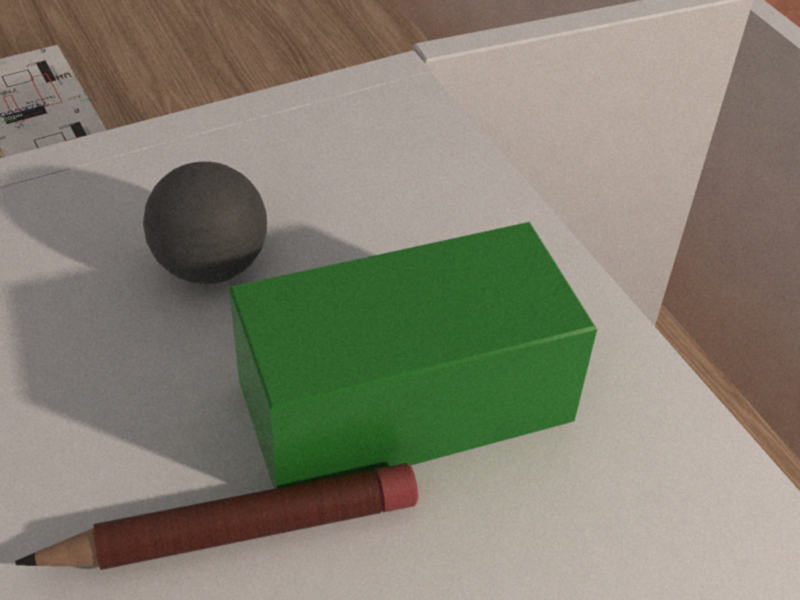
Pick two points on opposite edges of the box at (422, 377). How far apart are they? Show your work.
True size ≈ 6.1 cm
Edge pixels: (395, 251), (440, 457)
Apparent size = √((440 - 395)² + (457 - 251)²) = 211 px
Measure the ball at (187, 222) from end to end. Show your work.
True size ≈ 3.9 cm
Edge pixels: (143, 222), (266, 222)
Apparent size = 266 - 143 = 123 px
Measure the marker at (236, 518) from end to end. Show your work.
True size ≈ 10.8 cm
Edge pixels: (15, 563), (416, 483)
Apparent size = √((416 - 15)² + (563 - 483)²) = 409 px
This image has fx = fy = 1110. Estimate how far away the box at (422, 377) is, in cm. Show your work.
Depth = focal length · true size / apparent size = 1110 · 6.1 / 211 = 32.1 cm
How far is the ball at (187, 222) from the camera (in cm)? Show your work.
Depth = focal length · true size / apparent size = 1110 · 3.9 / 123 = 35.2 cm
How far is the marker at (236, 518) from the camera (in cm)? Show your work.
Depth = focal length · true size / apparent size = 1110 · 10.8 / 409 = 29.3 cm
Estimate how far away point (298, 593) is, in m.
0.29
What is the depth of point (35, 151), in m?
0.41
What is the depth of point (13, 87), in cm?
64.5
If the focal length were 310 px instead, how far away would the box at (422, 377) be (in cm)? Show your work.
Depth = focal length · true size / apparent size = 310 · 6.1 / 211 = 9.0 cm
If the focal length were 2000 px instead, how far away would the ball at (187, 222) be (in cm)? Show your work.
Depth = focal length · true size / apparent size = 2000 · 3.9 / 123 = 63.4 cm
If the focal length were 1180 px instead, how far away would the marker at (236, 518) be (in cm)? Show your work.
Depth = focal length · true size / apparent size = 1180 · 10.8 / 409 = 31.2 cm
